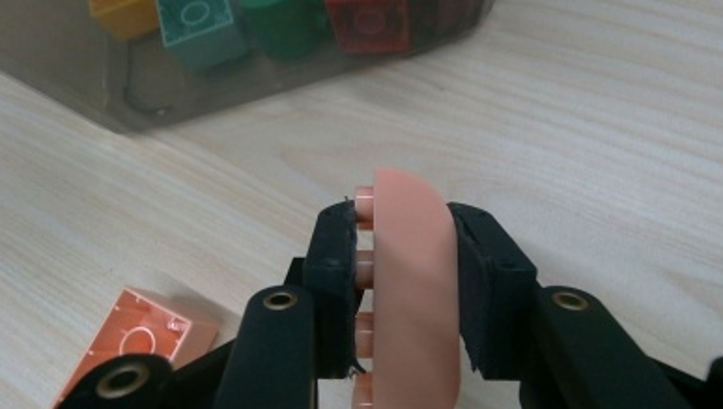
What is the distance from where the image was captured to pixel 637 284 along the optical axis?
5.59 inches

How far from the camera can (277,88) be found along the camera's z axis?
0.190 metres

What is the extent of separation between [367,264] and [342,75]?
0.125m

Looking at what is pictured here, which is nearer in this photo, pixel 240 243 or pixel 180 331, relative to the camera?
pixel 180 331

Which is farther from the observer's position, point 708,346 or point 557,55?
point 557,55

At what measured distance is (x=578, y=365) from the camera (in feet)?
0.179

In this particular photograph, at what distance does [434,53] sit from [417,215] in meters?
0.121

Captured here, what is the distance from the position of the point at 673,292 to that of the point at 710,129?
6.9cm

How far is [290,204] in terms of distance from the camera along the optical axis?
0.565ft

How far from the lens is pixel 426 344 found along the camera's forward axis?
8.3 centimetres

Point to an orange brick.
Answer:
[142,346]

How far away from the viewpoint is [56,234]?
18.4cm

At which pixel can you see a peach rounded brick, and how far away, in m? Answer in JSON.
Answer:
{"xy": [411, 312], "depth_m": 0.085}

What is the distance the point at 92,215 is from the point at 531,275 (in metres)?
0.189

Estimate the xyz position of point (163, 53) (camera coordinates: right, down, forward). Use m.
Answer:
(-0.073, -0.055, 0.150)

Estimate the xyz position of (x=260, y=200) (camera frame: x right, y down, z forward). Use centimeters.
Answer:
(-4.3, -0.2, 17.5)

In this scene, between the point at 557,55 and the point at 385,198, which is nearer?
the point at 385,198

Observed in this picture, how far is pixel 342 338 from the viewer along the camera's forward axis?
3.03 inches

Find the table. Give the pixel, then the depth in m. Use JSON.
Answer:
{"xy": [628, 126], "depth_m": 0.163}

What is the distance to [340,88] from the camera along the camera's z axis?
7.44 inches
